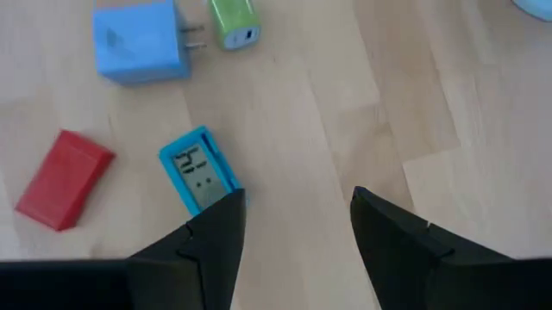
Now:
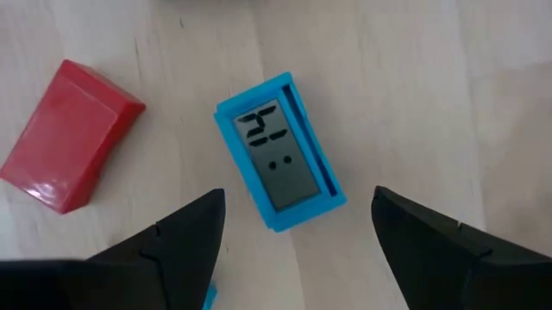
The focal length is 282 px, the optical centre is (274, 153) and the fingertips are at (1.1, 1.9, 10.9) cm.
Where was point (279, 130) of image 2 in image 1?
[202, 162]
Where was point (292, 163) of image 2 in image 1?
[211, 182]
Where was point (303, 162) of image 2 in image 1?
[218, 181]
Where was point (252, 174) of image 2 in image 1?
[185, 191]
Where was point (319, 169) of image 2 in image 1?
[230, 184]
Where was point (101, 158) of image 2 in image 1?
[86, 191]
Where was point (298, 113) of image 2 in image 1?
[212, 150]
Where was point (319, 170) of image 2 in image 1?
[229, 185]
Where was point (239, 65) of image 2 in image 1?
[175, 124]
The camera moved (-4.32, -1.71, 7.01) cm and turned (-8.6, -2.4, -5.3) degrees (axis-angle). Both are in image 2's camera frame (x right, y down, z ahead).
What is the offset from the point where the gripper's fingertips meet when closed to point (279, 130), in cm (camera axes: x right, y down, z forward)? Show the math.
Match in image 1: (202, 162)
Lens distortion: small
Corrected for the turn = (202, 162) rotated by (8.6, 2.4, 5.3) degrees = (215, 114)
Parallax in x = 215 - 279 = -64 px
Pixels from centre = 215 - 274 = -59 px
Depth = (focal length * move right - pixels from centre * move ahead) / parallax = (282 * (-4.32) - (-59) * 7.01) / (-64) = (-1218.24 - (-413.59)) / (-64) = -804.65 / (-64) = 12.6 cm
Right of the camera = (x - centre x) * depth / focal length = (279 - 274) * 12.6 / 282 = 0.2 cm
Down from the camera = (y - centre y) * depth / focal length = (130 - 153) * 12.6 / 282 = -1.0 cm
From the fingertips = (right, down, depth) - fingertips = (0.2, -1.0, 12.6) - (1.1, 1.9, 10.9) = (-0.9, -2.9, 1.7) cm
Between the fingers? no
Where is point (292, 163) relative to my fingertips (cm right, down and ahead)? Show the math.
Match in image 1: (211, 182)
Lens distortion: small
Corrected for the turn = (211, 182) rotated by (8.6, 2.4, 5.3) degrees = (223, 134)
Parallax in x = 223 - 292 = -69 px
Pixels from centre = 223 - 274 = -51 px
Depth = (focal length * move right - pixels from centre * move ahead) / parallax = (282 * (-4.32) - (-51) * 7.01) / (-69) = (-1218.24 - (-357.51)) / (-69) = -860.73 / (-69) = 12.5 cm
Right of the camera = (x - centre x) * depth / focal length = (292 - 274) * 12.5 / 282 = 0.8 cm
Down from the camera = (y - centre y) * depth / focal length = (163 - 153) * 12.5 / 282 = 0.4 cm
From the fingertips = (right, down, depth) - fingertips = (0.8, 0.4, 12.5) - (1.1, 1.9, 10.9) = (-0.3, -1.5, 1.6) cm
Between the fingers? no
